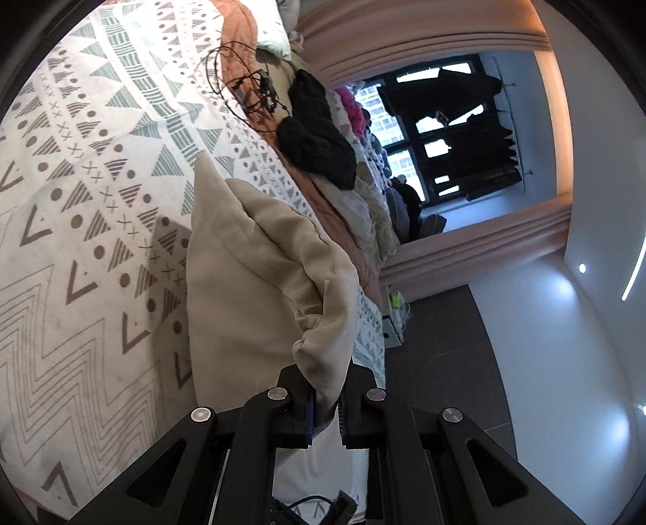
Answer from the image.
checking depth order, the black knitted garment near 319,132 or the spot at 169,265 nearer the camera?
the spot at 169,265
checking depth order, the spot at 229,89 or the spot at 385,289 nearer the camera?
the spot at 229,89
checking depth order, the spot at 150,332 or the spot at 412,317 nearer the camera?
the spot at 150,332
checking depth order, the spot at 501,201 or the spot at 158,211 nearer the camera?
the spot at 158,211
What is the distance between the black knitted garment near 319,132 and the spot at 501,201, measured point to point?
226.1cm
